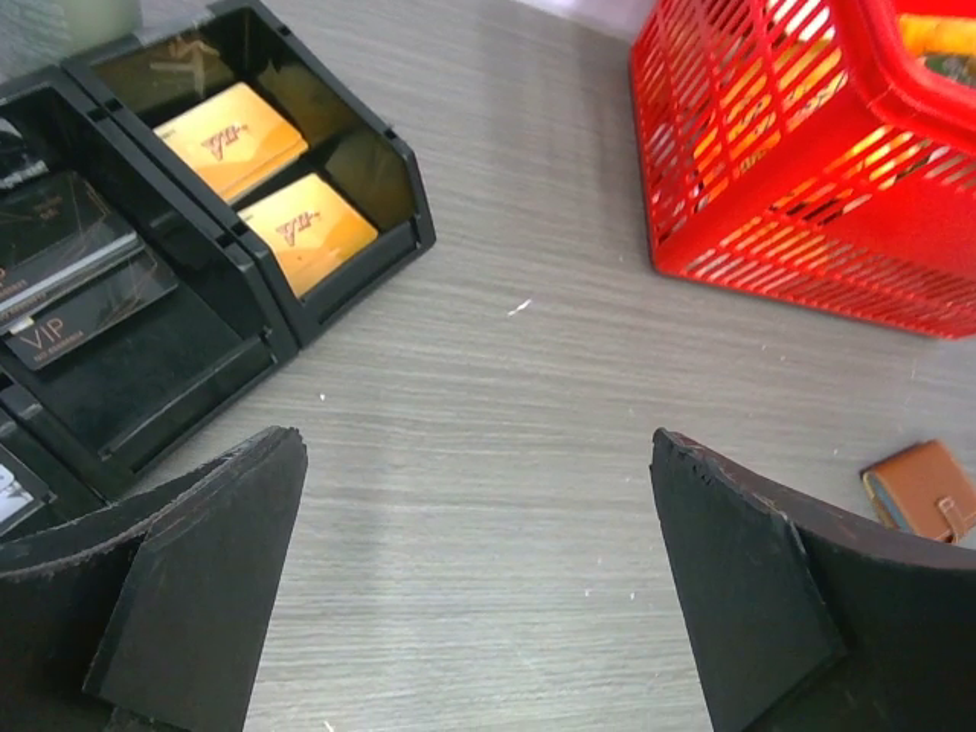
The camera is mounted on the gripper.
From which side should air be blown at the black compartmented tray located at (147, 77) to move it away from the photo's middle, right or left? right
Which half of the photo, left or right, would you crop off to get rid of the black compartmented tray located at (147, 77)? left
